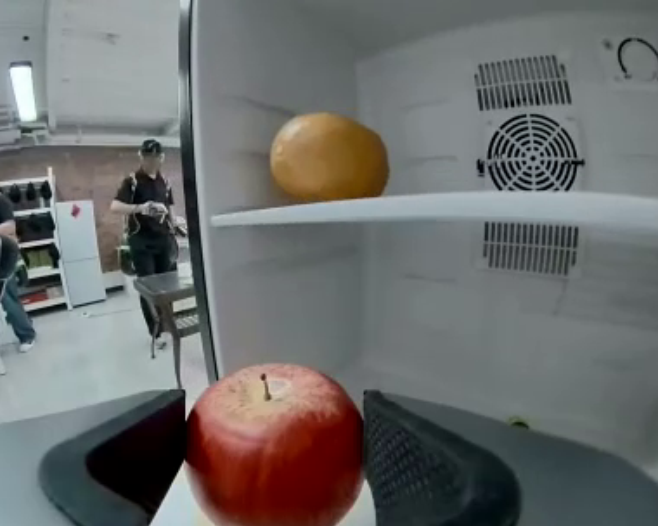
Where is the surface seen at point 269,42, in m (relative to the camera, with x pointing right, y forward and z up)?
(-0.039, 0.169, 0.178)

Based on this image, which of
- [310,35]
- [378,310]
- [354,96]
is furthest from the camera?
[378,310]

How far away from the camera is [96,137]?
2688 millimetres

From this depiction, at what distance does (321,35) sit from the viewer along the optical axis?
0.696ft

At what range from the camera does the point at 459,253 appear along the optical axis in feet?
0.849

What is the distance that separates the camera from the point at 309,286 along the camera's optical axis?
23.4cm

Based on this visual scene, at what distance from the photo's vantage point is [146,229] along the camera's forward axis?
161.2cm

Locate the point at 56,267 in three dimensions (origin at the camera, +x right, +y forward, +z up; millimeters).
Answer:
(-3530, 2287, -61)

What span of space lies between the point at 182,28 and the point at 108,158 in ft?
15.161

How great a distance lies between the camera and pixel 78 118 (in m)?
2.361

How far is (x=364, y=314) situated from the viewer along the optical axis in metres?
0.312

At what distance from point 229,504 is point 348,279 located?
234 mm

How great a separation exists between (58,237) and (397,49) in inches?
160.48

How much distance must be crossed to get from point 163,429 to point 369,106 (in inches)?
12.82

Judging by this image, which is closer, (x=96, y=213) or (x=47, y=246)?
(x=47, y=246)

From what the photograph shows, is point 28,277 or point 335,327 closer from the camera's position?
point 335,327

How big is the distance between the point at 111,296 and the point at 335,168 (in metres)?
4.386

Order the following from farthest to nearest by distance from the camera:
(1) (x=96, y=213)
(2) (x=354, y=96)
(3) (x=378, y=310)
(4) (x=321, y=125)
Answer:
(1) (x=96, y=213), (3) (x=378, y=310), (2) (x=354, y=96), (4) (x=321, y=125)

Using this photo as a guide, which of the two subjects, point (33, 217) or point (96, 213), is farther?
point (96, 213)

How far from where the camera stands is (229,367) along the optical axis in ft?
0.588

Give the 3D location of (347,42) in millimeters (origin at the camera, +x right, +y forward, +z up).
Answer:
(30, 236, 235)

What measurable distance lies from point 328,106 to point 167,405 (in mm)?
262

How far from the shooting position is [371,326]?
12.58 inches
